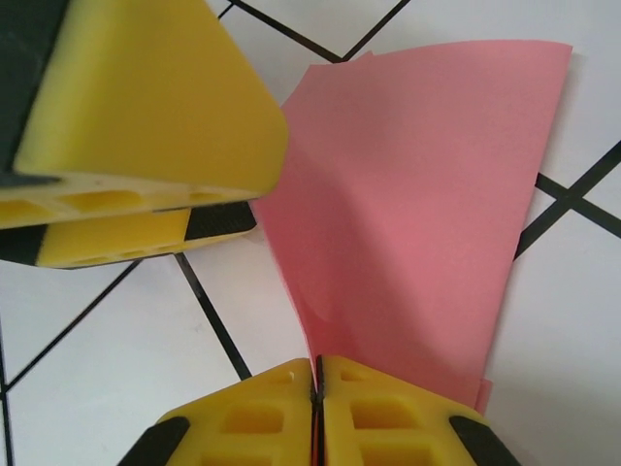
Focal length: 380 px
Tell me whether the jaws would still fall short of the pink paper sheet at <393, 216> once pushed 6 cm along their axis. nope
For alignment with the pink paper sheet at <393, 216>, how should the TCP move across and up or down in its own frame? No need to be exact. right by 2 cm and up by 3 cm
